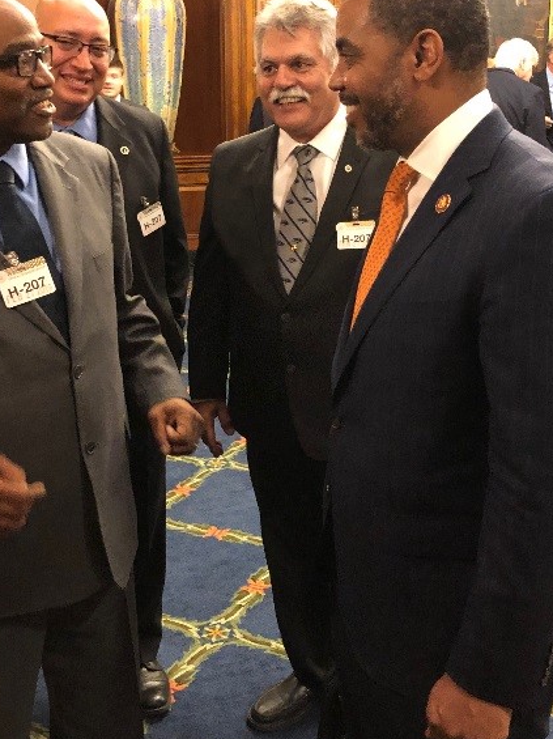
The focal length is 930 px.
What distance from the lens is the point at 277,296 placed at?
2.20 meters

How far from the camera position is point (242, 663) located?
2.79 m

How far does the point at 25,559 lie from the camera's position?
163 centimetres

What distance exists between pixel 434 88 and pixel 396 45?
85 mm

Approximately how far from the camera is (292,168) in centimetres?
226

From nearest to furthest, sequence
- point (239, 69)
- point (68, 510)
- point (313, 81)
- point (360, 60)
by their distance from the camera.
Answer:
point (360, 60) < point (68, 510) < point (313, 81) < point (239, 69)

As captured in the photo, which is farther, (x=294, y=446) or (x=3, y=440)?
(x=294, y=446)

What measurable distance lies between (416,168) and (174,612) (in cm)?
207

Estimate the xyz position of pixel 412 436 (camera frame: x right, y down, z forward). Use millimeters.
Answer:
(194, 94, 1337)

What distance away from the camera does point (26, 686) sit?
171cm

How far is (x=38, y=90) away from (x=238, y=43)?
7045mm

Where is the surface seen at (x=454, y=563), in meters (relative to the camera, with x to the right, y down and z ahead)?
(0.26, 0.28, 1.38)

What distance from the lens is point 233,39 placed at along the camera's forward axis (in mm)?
8146

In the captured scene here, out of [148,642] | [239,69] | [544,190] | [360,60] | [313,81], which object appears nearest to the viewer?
[544,190]

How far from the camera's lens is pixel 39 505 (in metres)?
1.63

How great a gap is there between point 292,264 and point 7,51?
35.6 inches

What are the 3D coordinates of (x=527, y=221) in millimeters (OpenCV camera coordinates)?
(315, -186, 1161)

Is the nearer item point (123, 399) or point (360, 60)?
point (360, 60)

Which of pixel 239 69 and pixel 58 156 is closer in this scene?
pixel 58 156

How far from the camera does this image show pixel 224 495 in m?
3.98

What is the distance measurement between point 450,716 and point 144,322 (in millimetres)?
1012

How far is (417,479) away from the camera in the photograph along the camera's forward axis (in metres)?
1.35

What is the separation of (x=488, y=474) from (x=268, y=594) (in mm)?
2007
